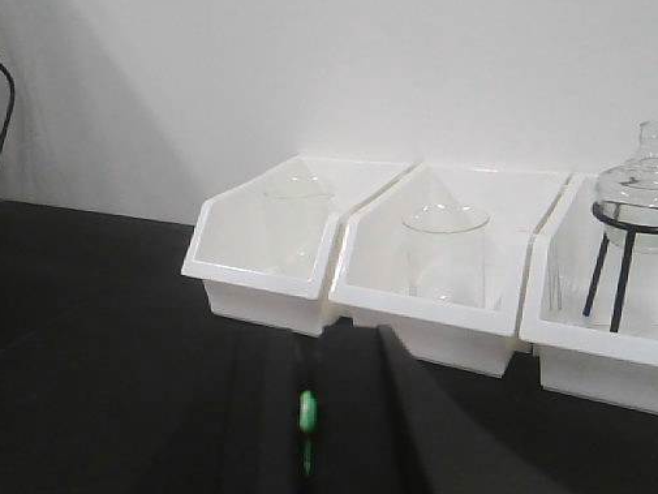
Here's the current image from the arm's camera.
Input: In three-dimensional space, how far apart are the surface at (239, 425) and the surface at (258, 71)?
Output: ~0.719m
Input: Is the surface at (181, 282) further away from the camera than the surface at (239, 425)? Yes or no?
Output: yes
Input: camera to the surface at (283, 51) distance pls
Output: Looks like 0.738m.
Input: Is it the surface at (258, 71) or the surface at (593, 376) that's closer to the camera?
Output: The surface at (593, 376), I think.
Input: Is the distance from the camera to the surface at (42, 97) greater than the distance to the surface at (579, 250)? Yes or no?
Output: yes
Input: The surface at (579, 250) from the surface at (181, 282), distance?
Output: Best guess: 0.415m.
